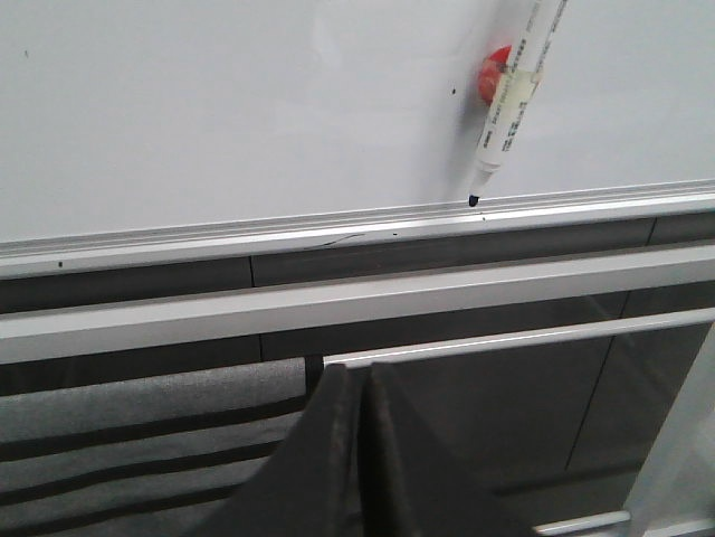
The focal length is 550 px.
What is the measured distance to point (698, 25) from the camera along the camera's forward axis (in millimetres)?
263

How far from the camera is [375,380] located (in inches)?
4.04

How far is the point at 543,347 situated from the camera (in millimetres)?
381

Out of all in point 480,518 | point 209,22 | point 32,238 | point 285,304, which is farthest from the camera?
point 285,304

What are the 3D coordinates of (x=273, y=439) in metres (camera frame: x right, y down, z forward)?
(-0.057, 0.129, 0.371)

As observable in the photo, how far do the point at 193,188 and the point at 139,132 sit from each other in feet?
0.115

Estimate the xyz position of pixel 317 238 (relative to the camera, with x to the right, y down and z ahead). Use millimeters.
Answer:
(-21, -4, 289)

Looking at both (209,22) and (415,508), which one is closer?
(415,508)

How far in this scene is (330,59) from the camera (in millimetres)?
243

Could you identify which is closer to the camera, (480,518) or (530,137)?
(480,518)

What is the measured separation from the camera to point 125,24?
22.2 centimetres

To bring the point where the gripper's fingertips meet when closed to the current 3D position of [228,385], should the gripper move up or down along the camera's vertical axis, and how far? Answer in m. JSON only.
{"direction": "down", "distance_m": 0.053}

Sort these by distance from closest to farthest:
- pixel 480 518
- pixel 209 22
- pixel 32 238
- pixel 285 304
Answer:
pixel 480 518
pixel 209 22
pixel 32 238
pixel 285 304

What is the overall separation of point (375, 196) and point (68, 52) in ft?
0.491

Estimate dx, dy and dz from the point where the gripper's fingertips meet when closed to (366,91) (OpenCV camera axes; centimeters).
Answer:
(0.4, -10.4, 13.7)

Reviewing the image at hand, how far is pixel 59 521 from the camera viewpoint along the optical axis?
0.382 meters

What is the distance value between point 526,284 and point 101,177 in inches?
9.36

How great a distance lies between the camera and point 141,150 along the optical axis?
252 mm

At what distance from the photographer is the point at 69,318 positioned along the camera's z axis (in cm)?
29.9

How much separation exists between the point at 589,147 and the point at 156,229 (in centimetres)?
22.7

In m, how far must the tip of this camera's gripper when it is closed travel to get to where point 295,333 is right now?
0.222

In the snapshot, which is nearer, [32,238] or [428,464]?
[428,464]

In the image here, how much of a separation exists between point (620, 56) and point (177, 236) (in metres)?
0.233

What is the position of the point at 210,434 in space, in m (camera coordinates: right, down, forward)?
(-0.096, 0.123, 0.361)

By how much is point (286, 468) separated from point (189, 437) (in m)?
0.316

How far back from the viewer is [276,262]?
301 mm

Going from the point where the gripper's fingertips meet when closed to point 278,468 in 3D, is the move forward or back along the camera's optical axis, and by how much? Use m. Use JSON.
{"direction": "back", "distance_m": 0.042}
